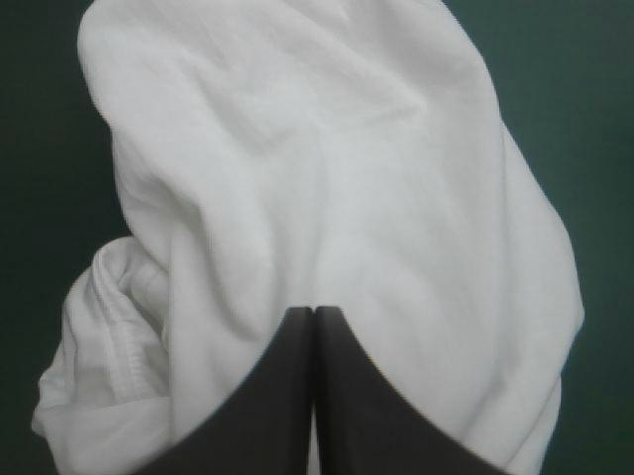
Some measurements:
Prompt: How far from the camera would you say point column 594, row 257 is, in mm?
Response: approx. 212 millimeters

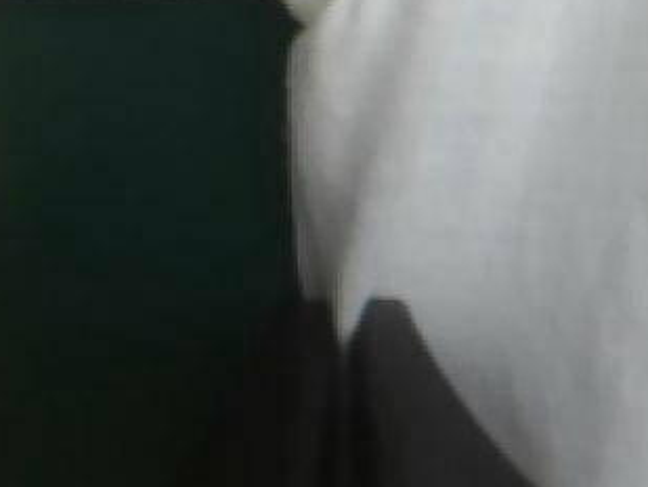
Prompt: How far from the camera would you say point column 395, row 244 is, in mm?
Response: approx. 116 millimeters

